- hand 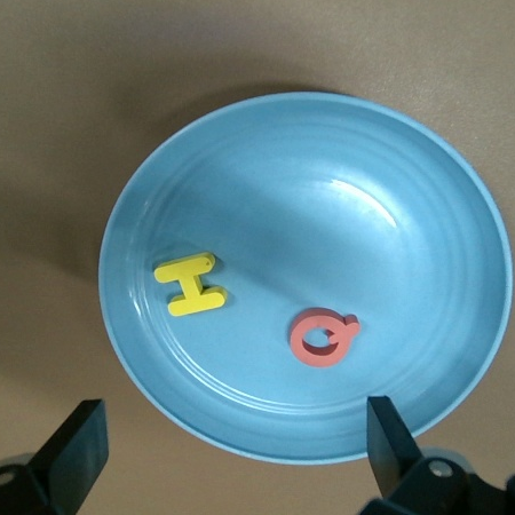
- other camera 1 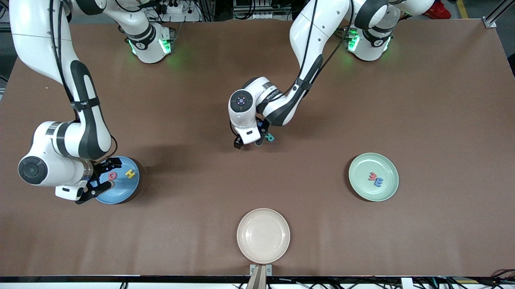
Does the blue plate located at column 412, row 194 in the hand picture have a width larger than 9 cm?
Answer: Yes.
